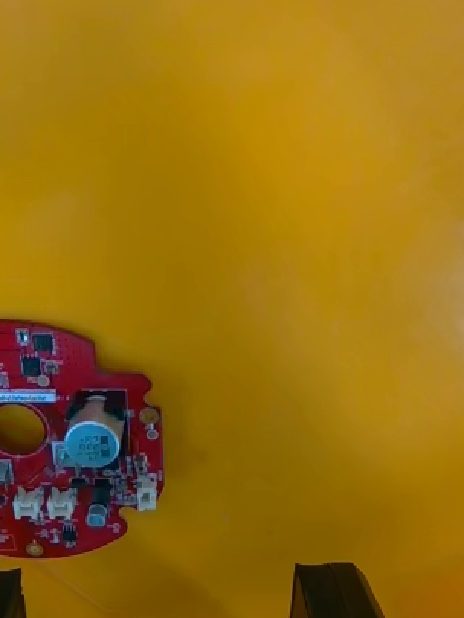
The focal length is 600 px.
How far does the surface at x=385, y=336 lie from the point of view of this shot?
17.8 cm
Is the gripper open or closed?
The gripper is open, with a wide gap between its dark fingers.
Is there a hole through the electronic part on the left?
Yes, it has a round hole through it.
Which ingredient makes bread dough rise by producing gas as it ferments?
Yeast
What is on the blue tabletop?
The surface is actually yellow-orange, with a circuit board on it.
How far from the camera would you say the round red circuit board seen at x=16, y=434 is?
18.2 cm
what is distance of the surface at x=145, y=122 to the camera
14.0 cm
